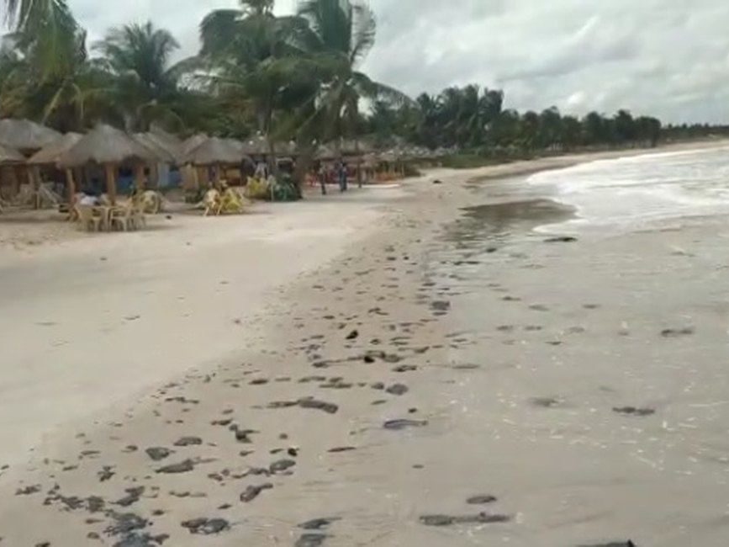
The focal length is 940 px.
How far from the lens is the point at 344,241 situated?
15.8m

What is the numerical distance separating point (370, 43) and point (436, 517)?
2895cm

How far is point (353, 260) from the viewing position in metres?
12.9

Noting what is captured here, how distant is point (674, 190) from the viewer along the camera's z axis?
29.8 metres

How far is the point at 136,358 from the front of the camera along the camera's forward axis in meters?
6.42

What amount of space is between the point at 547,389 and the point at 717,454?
1.34 metres

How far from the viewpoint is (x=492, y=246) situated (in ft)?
47.0

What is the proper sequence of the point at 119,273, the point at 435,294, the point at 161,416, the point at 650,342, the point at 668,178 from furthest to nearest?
the point at 668,178 > the point at 119,273 > the point at 435,294 > the point at 650,342 > the point at 161,416

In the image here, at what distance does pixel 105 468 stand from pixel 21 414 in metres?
1.09

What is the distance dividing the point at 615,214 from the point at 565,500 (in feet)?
58.8

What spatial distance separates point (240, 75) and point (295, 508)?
2867 centimetres

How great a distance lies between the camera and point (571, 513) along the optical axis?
11.5 ft

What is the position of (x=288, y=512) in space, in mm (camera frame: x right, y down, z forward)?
(-288, 910, 3583)

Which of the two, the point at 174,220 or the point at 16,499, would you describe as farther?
the point at 174,220

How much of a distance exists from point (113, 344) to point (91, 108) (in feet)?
82.6

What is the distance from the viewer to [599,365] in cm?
597

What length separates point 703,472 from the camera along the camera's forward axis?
3.90 metres

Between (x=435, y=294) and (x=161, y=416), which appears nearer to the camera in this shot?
(x=161, y=416)

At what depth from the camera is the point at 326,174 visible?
4269 cm

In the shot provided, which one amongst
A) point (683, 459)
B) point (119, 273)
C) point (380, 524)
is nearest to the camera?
point (380, 524)

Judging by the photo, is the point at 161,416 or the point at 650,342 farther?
the point at 650,342

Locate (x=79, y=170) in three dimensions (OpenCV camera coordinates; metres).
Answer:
(-8.56, -3.09, 28.14)

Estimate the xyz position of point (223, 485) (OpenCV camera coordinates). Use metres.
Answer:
(-0.58, 0.88, 3.88)
